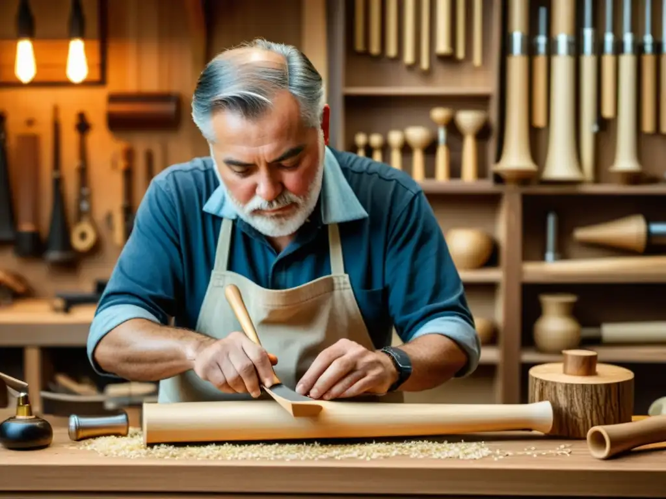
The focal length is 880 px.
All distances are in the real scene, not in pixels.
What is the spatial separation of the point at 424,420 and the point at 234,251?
731 mm

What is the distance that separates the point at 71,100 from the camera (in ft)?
15.3

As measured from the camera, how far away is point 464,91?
423 cm

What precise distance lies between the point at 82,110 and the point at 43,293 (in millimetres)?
995

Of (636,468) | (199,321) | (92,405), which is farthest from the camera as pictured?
(92,405)

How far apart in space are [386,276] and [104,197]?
8.96ft

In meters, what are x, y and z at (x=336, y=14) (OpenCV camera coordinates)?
(0.02, -1.14, 4.28)

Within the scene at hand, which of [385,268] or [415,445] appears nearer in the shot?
[415,445]

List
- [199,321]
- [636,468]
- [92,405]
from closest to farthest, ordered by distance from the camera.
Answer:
[636,468] < [199,321] < [92,405]

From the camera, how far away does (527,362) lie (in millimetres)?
4258

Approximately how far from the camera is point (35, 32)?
15.0 feet

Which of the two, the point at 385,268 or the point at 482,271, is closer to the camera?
the point at 385,268

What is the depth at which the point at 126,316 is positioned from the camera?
2.11 metres

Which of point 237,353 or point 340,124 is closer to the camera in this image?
point 237,353

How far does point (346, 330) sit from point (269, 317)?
0.22 m

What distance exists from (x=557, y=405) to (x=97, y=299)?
2937 mm

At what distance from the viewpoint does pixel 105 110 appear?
463 cm

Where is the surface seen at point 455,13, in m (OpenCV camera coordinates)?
(0.61, -1.18, 4.40)

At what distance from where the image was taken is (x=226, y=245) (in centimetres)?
229

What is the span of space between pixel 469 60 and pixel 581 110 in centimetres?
61

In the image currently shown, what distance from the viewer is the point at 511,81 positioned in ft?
13.8

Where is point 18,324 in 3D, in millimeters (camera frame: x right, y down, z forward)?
(-1459, 349, 4098)

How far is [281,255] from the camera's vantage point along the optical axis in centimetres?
227
